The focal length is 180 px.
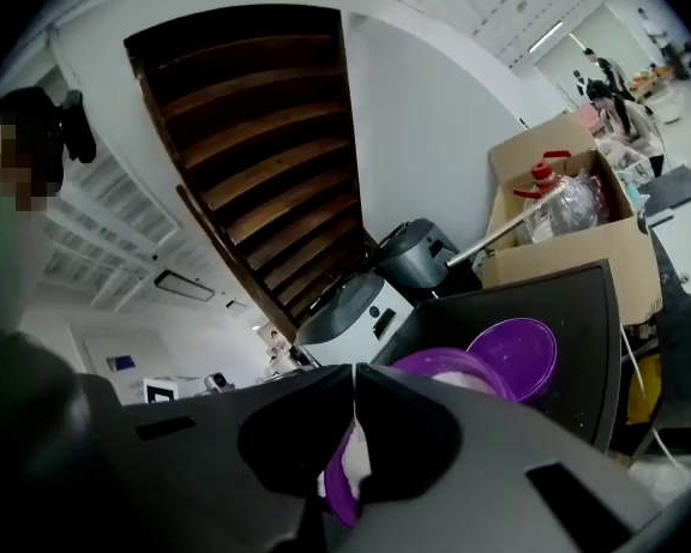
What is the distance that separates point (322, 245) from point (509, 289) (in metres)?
1.606

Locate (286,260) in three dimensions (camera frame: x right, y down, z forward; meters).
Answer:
(-0.551, -0.144, 1.644)

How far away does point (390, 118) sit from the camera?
3.371 ft

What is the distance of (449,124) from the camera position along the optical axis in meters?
0.824

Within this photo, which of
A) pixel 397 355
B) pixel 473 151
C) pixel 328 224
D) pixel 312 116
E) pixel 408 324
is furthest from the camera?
pixel 328 224

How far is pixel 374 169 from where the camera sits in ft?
4.683

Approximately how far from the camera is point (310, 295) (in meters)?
2.080

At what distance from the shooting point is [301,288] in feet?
6.115

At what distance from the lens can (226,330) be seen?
11.741ft

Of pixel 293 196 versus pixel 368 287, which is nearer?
pixel 368 287

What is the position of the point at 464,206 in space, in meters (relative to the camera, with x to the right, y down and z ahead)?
(0.857, -0.506, 1.114)

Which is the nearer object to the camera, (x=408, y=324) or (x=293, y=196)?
(x=408, y=324)

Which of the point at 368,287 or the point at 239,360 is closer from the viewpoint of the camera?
the point at 368,287

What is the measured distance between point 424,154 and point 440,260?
0.766 meters

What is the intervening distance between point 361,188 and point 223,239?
128.8 cm

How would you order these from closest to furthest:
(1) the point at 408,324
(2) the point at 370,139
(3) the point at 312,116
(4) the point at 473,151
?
(1) the point at 408,324
(4) the point at 473,151
(3) the point at 312,116
(2) the point at 370,139

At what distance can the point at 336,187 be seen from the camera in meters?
1.548

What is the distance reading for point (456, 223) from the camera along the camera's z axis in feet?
4.091

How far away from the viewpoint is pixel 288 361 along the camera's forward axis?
4117mm

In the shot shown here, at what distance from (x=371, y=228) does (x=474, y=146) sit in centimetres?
128.5

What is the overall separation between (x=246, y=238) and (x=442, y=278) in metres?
1.342

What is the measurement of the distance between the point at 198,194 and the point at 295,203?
67.4 centimetres

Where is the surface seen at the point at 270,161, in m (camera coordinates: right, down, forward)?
(-0.516, -0.780, 1.072)
